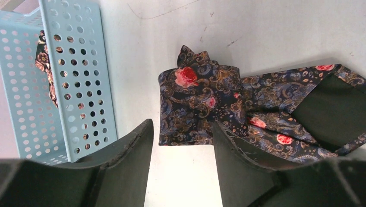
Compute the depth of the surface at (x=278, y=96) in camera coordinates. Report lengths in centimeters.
16.5 centimeters.
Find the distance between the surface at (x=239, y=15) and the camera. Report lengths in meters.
Maybe 0.177 meters.
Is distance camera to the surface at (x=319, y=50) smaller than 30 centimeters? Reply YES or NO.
YES
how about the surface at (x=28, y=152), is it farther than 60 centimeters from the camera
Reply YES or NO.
NO
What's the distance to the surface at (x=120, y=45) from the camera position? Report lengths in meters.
Roughly 0.274 meters from the viewpoint.
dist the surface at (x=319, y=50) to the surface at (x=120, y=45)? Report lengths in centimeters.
Best guess: 24.3 centimeters.
